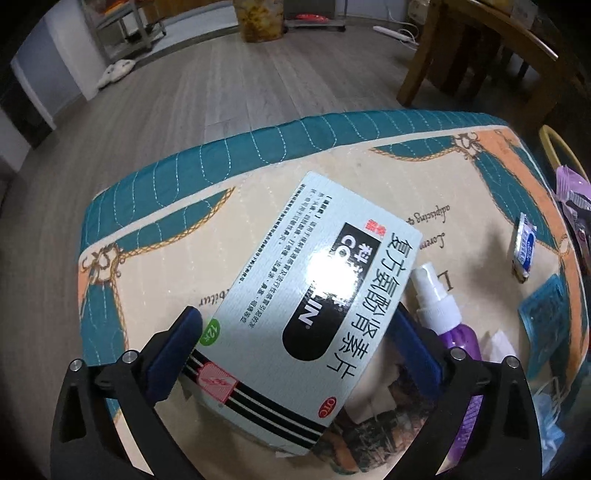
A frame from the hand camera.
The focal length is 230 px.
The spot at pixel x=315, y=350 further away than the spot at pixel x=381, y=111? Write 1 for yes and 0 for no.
0
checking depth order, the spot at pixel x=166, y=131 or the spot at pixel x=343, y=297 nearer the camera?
The spot at pixel x=343, y=297 is closest.
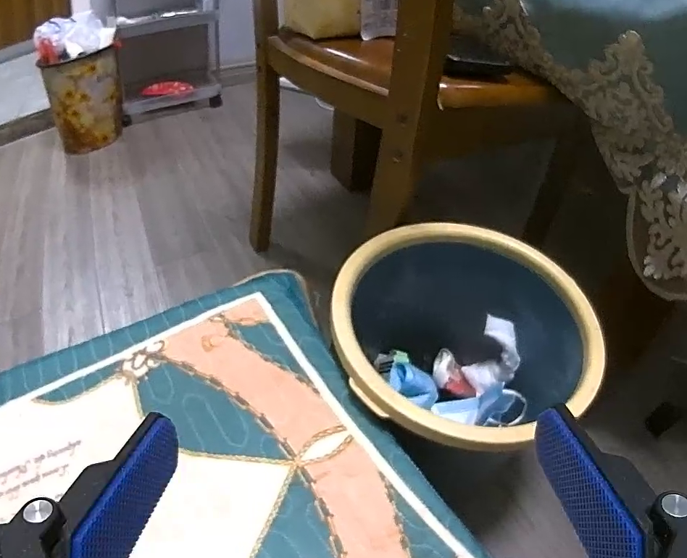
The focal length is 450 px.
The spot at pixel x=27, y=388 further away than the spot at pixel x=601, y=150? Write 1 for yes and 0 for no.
0
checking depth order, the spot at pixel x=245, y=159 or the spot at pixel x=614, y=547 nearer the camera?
The spot at pixel x=614, y=547 is closest.
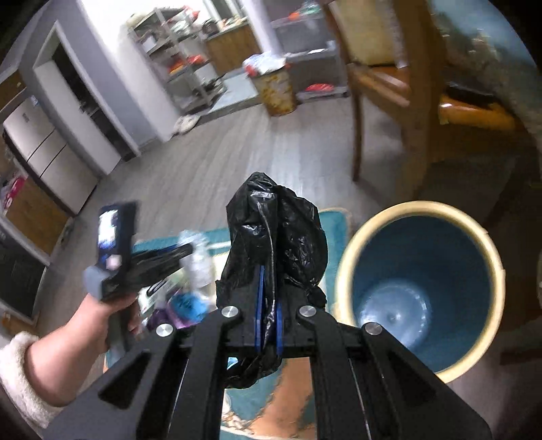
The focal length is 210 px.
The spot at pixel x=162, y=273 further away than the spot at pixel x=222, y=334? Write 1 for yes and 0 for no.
1
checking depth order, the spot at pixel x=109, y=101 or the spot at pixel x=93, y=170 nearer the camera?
The spot at pixel x=109, y=101 is closest.
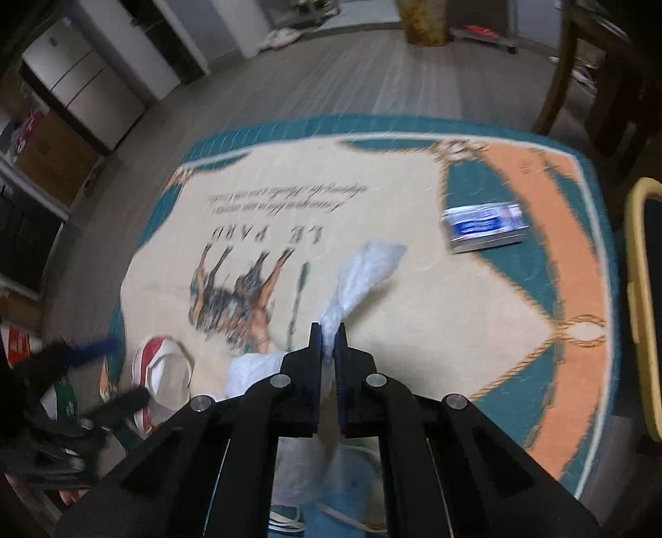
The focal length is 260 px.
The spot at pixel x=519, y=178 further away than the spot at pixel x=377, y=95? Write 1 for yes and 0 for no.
0
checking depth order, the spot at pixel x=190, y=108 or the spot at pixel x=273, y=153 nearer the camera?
The spot at pixel x=273, y=153 is closest.
